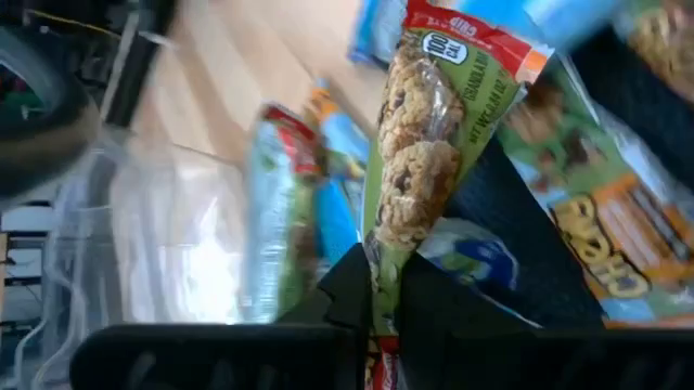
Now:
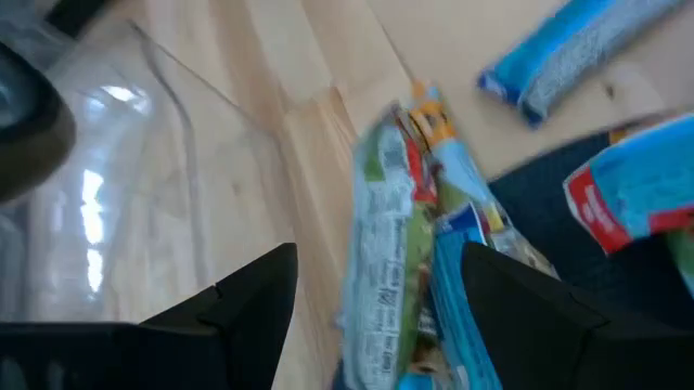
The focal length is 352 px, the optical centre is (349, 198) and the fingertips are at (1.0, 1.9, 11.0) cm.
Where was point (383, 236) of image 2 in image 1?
[273, 209]
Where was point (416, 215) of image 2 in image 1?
[297, 184]
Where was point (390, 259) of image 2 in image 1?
[276, 225]
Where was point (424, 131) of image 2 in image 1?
[313, 116]
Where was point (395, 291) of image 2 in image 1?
[279, 250]
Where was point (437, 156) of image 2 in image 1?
[323, 129]
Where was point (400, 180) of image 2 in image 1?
[282, 161]
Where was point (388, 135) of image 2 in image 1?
[265, 129]
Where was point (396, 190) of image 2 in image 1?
[281, 170]
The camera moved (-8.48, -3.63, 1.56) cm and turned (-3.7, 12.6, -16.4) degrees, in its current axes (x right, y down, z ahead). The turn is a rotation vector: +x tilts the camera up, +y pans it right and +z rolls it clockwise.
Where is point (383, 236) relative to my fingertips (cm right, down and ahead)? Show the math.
Same point in image 1: (273, 209)
Lens distortion: small
Without the rotation = (273, 209) rotated by (3.7, -12.6, 16.4) degrees = (191, 151)
Disparity in x = 191 − 383 = -192 px
Pixels from centre = 191 − 349 = -158 px
Depth = (focal length × move right − pixels from centre × move ahead) ÷ disparity = (352 × (-8.48) − (-158) × 1.56) ÷ (-192) = (-2984.96 − (-246.48)) ÷ (-192) = -2738.48 ÷ (-192) = 14.3 cm
Right of the camera = (x − centre x) × depth ÷ focal length = (383 − 349) × 14.3 ÷ 352 = 1.4 cm
Down from the camera = (y − centre y) × depth ÷ focal length = (236 − 198) × 14.3 ÷ 352 = 1.5 cm
Offset = (right, down, depth) − fingertips = (1.4, 1.5, 14.3) − (1.0, 1.9, 11.0) = (0.4, -0.4, 3.3) cm
Between the fingers? no
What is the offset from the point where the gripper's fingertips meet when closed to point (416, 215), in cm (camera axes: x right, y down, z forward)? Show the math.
Same point in image 1: (297, 184)
Lens distortion: small
Without the rotation = (297, 184) rotated by (3.7, -12.6, 16.4) degrees = (224, 133)
Disparity in x = 224 − 416 = -192 px
Pixels from centre = 224 − 349 = -125 px
Depth = (focal length × move right − pixels from centre × move ahead) ÷ disparity = (352 × (-8.48) − (-125) × 1.56) ÷ (-192) = (-2984.96 − (-195)) ÷ (-192) = -2789.96 ÷ (-192) = 14.5 cm
Right of the camera = (x − centre x) × depth ÷ focal length = (416 − 349) × 14.5 ÷ 352 = 2.8 cm
Down from the camera = (y − centre y) × depth ÷ focal length = (215 − 198) × 14.5 ÷ 352 = 0.7 cm
Offset = (right, down, depth) − fingertips = (2.8, 0.7, 14.5) − (1.0, 1.9, 11.0) = (1.8, -1.2, 3.5) cm
Between the fingers? no
